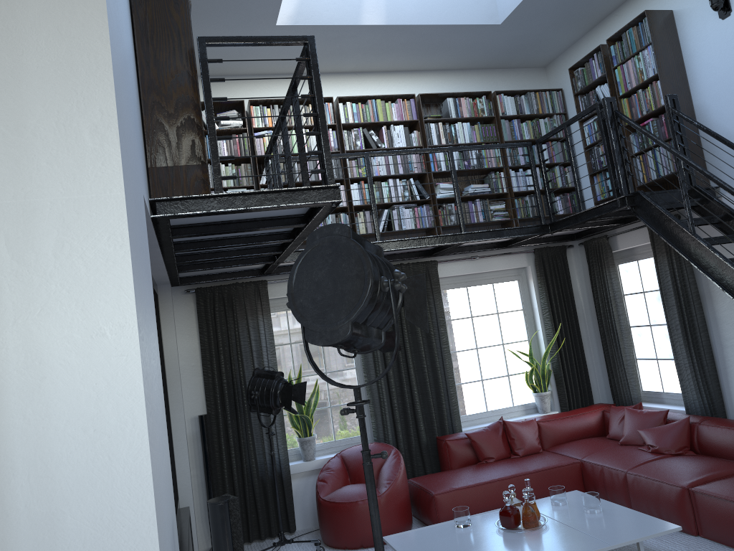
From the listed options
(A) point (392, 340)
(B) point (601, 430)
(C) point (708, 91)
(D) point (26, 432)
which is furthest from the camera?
(B) point (601, 430)

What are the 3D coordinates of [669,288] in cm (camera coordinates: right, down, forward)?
(278, 36, 583)

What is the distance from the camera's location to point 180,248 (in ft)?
13.7

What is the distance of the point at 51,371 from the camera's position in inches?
59.6

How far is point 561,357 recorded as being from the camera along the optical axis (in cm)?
688

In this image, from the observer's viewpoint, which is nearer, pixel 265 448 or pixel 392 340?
pixel 392 340

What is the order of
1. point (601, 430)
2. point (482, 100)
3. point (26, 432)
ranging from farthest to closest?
point (482, 100) > point (601, 430) > point (26, 432)

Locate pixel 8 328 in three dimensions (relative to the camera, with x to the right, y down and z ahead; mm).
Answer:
(-848, 187, 1504)

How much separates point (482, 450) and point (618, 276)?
2448 millimetres

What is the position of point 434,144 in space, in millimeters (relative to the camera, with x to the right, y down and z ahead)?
(718, -1117, 6733)

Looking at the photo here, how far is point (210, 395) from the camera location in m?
5.90

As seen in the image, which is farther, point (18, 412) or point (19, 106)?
point (19, 106)

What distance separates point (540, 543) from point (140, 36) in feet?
12.7

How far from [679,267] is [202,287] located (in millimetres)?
4416

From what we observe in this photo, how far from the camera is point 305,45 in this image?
3431 mm

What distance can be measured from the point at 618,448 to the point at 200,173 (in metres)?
4.55

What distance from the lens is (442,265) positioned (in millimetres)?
6813

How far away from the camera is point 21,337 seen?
1508 millimetres

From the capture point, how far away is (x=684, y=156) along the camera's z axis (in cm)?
456

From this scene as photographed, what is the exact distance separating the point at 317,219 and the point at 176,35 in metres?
1.24

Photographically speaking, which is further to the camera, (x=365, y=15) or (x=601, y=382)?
(x=601, y=382)

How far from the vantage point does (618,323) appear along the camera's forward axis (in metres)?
6.59

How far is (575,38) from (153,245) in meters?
5.19
